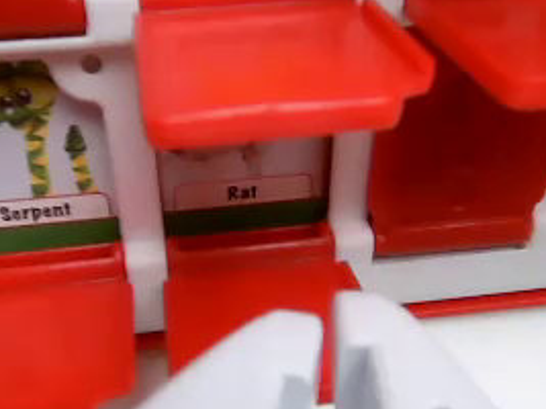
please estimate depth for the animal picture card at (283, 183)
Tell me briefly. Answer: Around 10.8cm.
